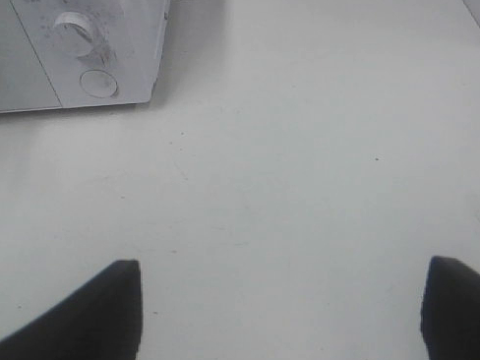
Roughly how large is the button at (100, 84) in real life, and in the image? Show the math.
Actual size ≈ 3.5 cm
Opposite edges: (81, 84), (116, 84)
Size in pixels = 116 - 81 = 35 px
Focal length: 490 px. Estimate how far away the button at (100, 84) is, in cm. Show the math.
Distance from the camera = focal length × actual size / size in pixels = 490 × 3.5 / 35 = 49.0 cm
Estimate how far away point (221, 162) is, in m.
0.49
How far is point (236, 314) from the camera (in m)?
0.38
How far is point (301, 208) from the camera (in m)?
0.45
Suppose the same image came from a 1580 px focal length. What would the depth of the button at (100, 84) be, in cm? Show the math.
Distance from the camera = focal length × actual size / size in pixels = 1580 × 3.5 / 35 = 158.0 cm
